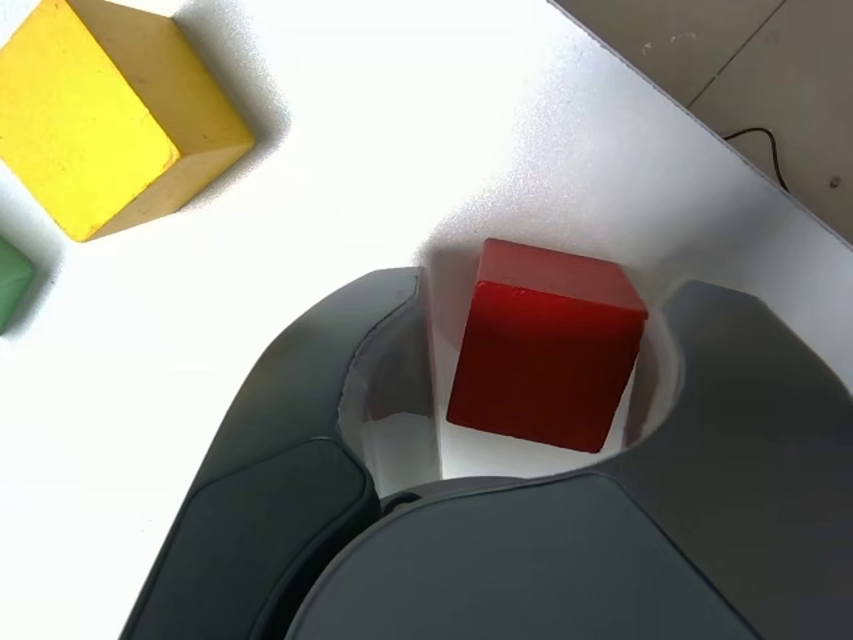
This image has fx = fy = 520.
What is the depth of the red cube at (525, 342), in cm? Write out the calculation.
Real size ~ 4.0 cm
Opposite edges: (465, 329), (633, 365)
Size in pixels = sqrt((633 - 465)**2 + (365 - 329)**2) = 172 px
Distance = focal length * real size / size in pixels = 520 * 4.0 / 172 = 12.1 cm
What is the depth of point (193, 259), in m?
0.170
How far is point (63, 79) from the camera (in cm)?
11.3
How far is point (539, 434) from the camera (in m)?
0.130
